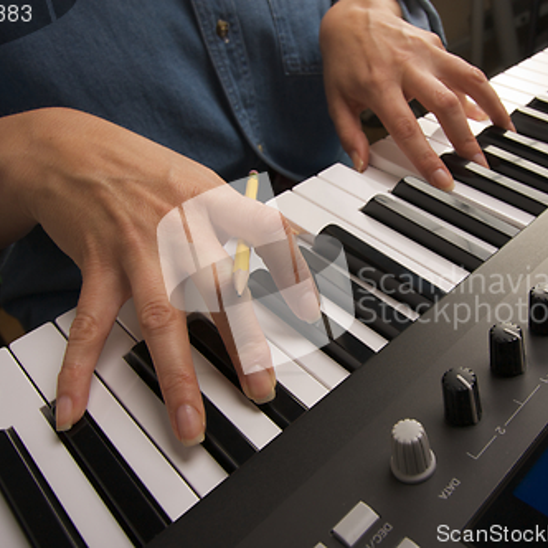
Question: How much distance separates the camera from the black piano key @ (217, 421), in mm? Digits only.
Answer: 368

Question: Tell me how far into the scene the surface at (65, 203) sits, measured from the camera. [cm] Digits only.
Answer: 45.9

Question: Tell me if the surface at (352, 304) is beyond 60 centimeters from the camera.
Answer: nope

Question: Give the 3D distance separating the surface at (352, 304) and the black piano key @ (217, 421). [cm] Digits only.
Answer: 10.8

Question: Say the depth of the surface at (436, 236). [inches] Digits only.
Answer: 18.9

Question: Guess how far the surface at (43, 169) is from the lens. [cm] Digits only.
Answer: 46.9

